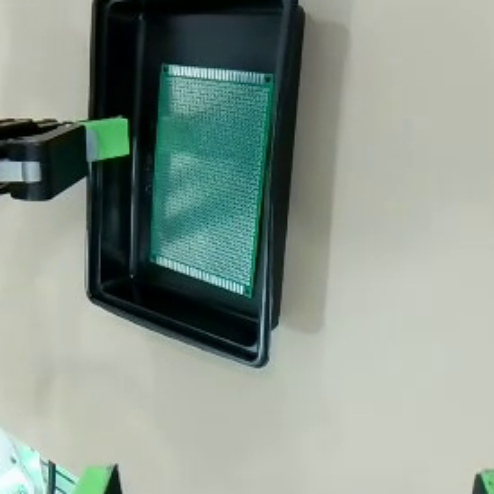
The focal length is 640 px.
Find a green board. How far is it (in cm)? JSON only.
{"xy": [212, 124], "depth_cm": 33.7}
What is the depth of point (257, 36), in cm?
30.8
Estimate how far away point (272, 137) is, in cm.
28.7
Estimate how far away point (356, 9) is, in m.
0.273
